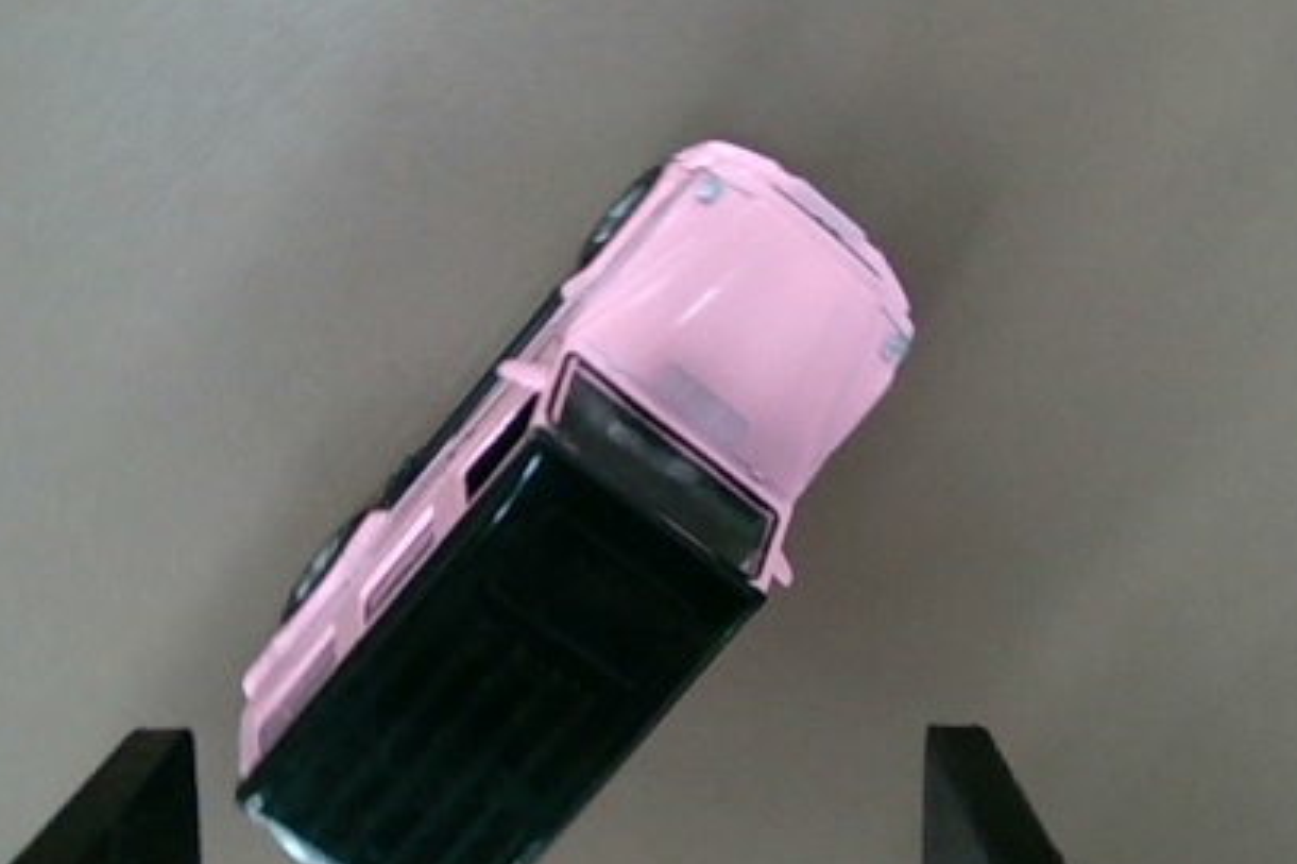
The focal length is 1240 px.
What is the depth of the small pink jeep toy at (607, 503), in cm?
18.9
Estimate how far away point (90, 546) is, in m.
0.21
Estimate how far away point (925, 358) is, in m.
0.22
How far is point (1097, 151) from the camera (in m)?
0.22
